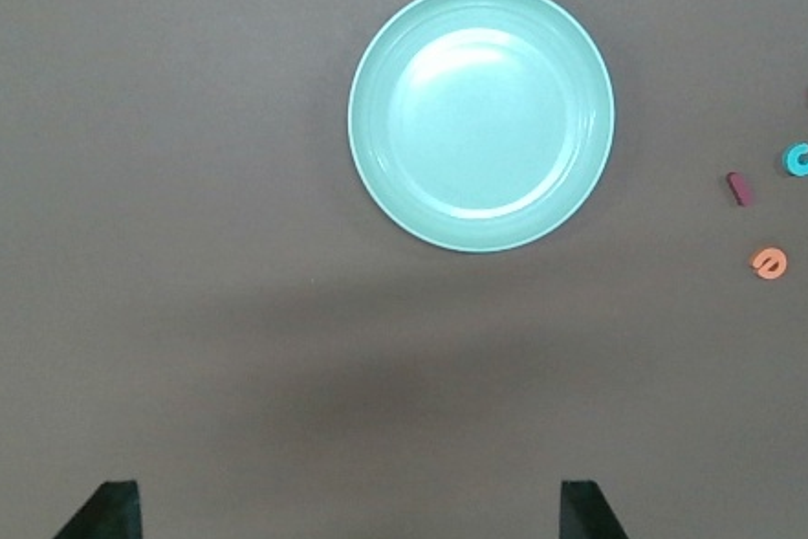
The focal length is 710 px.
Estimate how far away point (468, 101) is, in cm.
54.0
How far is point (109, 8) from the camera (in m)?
0.533
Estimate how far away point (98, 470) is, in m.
0.590
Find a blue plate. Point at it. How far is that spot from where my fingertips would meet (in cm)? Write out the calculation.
Where the fingertips would meet: at (353, 496), depth ~ 16.4 cm
Blue plate: at (479, 110), depth ~ 54.1 cm
Ahead = object depth - fingertip depth = 54.1 - 16.4 = 37.7 cm
Right of the fingertips ~ 7.2 cm
Down from the fingertips ~ -15.1 cm
Straight-line distance = sqrt(ahead**2 + right**2 + down**2) = sqrt(37.7**2 + 7.2**2 + (-15.1)**2) = 41.2 cm
